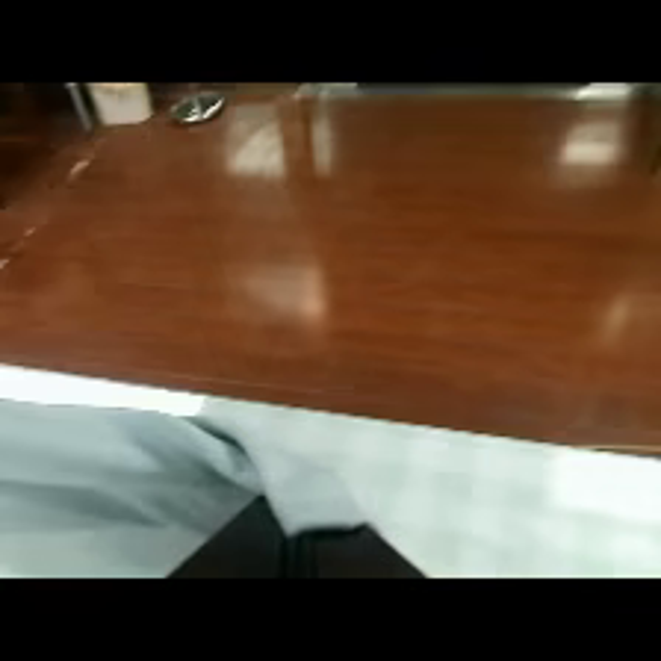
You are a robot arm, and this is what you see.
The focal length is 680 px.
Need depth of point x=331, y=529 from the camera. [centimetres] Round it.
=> From the viewpoint of this photo, point x=331, y=529 is 16 cm away.
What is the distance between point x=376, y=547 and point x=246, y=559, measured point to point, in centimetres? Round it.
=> Point x=376, y=547 and point x=246, y=559 are 3 cm apart.
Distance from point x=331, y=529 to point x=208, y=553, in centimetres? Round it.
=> The distance of point x=208, y=553 from point x=331, y=529 is about 3 cm.
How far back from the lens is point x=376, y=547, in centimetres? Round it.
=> The distance between the lens and point x=376, y=547 is 15 cm.
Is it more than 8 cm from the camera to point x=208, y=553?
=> Yes
